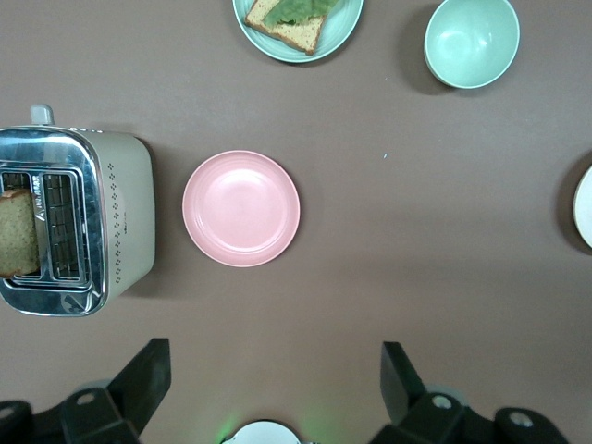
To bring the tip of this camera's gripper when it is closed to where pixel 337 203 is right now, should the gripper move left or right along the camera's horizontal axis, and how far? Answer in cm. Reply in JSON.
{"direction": "right", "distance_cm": 7.6}

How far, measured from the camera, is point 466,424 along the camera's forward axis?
0.324 feet

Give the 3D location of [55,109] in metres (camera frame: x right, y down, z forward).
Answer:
(-0.413, -0.197, 0.601)

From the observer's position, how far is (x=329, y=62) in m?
0.576

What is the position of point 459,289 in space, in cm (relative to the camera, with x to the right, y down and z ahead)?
(28.7, 11.3, 63.9)

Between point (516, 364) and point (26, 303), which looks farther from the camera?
point (516, 364)

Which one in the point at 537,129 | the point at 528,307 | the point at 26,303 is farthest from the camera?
the point at 528,307

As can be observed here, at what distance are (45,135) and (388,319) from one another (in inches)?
23.29

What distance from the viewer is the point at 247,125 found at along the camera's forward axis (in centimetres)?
60.0

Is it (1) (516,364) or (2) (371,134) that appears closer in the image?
(2) (371,134)

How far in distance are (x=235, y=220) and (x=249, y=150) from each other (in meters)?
0.123

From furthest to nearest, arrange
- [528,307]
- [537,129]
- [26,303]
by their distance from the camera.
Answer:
[528,307] > [537,129] > [26,303]

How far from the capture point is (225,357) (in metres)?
0.679

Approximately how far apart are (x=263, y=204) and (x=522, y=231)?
1.480 feet

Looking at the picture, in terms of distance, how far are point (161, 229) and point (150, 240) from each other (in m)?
0.032

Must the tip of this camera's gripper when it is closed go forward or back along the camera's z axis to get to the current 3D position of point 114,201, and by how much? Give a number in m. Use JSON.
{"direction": "forward", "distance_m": 0.333}

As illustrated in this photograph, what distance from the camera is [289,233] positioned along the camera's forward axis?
61.7 cm

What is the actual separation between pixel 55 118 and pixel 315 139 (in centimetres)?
44.6

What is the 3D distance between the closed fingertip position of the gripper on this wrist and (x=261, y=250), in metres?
0.468

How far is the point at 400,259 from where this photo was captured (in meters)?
0.633

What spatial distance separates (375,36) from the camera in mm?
567

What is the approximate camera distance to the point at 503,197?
60.8 centimetres

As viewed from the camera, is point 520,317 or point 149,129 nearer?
point 149,129

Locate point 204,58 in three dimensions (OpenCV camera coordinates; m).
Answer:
(-0.153, -0.272, 0.580)

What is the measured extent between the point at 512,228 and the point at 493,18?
0.335 meters

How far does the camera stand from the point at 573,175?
596 mm

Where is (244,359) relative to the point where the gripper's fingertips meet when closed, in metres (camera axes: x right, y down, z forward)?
(-0.093, 0.191, 0.515)
